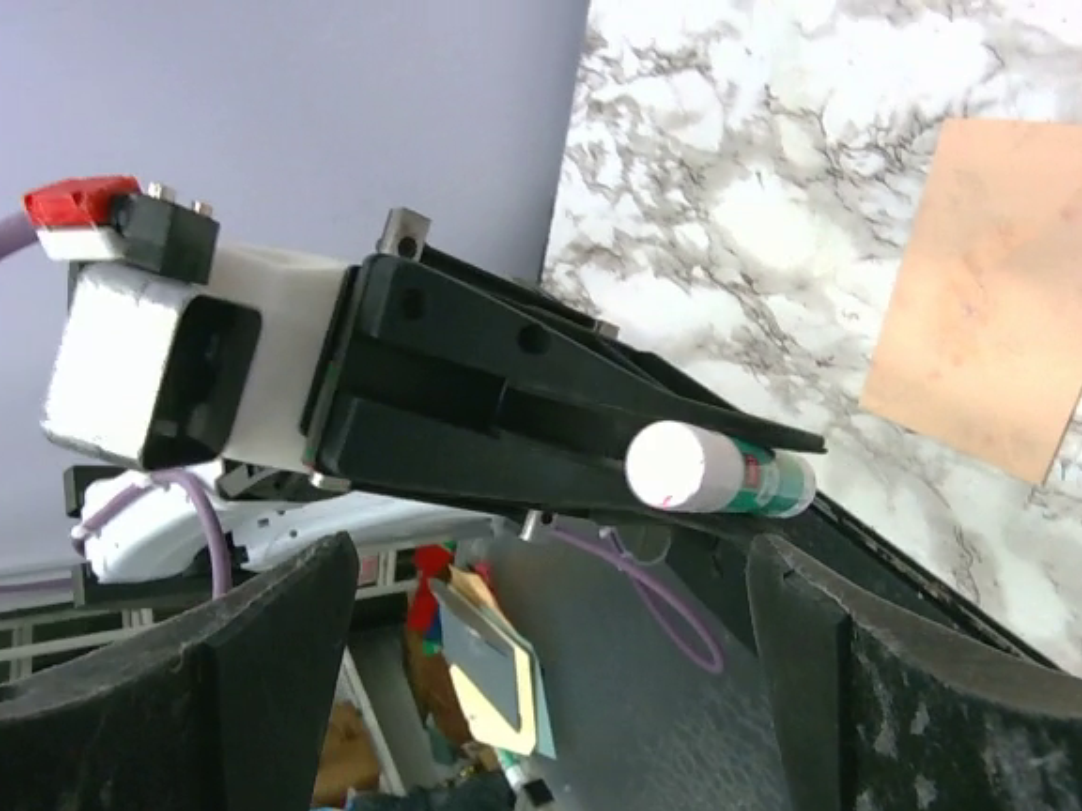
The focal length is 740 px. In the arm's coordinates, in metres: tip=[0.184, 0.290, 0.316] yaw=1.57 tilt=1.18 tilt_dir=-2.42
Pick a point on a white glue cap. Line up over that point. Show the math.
White glue cap: at (682, 468)
Going straight down, the gripper lands at: (705, 528)
Error right in the image ≈ 0.004 m
Error up in the image ≈ 0.016 m
Image right, in the arm's axes = (cos(yaw), sin(yaw)) = (cos(1.57), sin(1.57)) = (0.001, 1.000)
Image up, in the arm's axes = (-sin(yaw), cos(yaw)) = (-1.000, 0.001)
Move = error right * image right + error up * image up = 0.004 * (0.001, 1.000) + 0.016 * (-1.000, 0.001) = (-0.016, 0.004) m
Target = tip + move = (0.184, 0.290) + (-0.016, 0.004) = (0.168, 0.294) m
Length of the move = sqrt((-0.016)^2 + 0.004^2) = 0.016 m
Lined up before moving (within 0.02 m)? 0.016 < 0.02, so yes
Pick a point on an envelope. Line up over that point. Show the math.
Envelope: at (1034, 216)
Going straight down, the gripper lands at: (705, 528)
Error right in the image ≈ -0.063 m (measured parallel to the ground, though from here the point appears right of the landing spot)
Error up in the image ≈ 0.109 m
Image right, in the arm's axes = (cos(yaw), sin(yaw)) = (cos(1.57), sin(1.57)) = (0.001, 1.000)
Image up, in the arm's axes = (-sin(yaw), cos(yaw)) = (-1.000, 0.001)
Move = error right * image right + error up * image up = -0.063 * (0.001, 1.000) + 0.109 * (-1.000, 0.001) = (-0.109, -0.063) m
Target = tip + move = (0.184, 0.290) + (-0.109, -0.063) = (0.075, 0.227) m
Length of the move = sqrt((-0.109)^2 + (-0.063)^2) = 0.126 m
Lined up before moving (within 0.02 m)? 0.126 >= 0.02, so no
